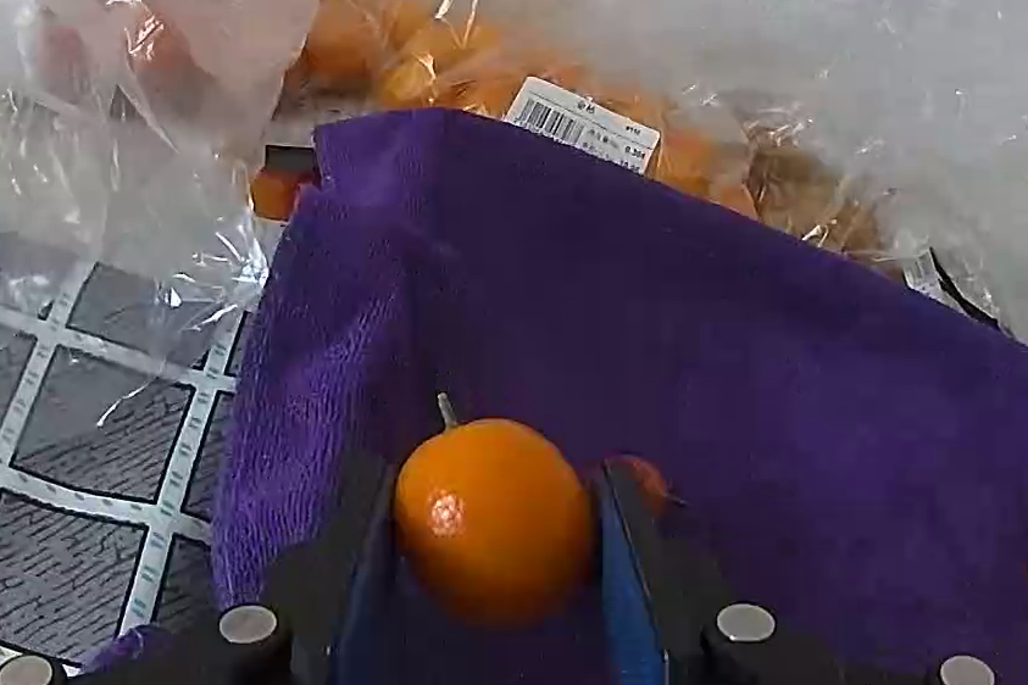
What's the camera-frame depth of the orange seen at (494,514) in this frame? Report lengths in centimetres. About 10.1 cm.
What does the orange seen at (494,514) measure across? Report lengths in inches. Maybe 1.1 in.
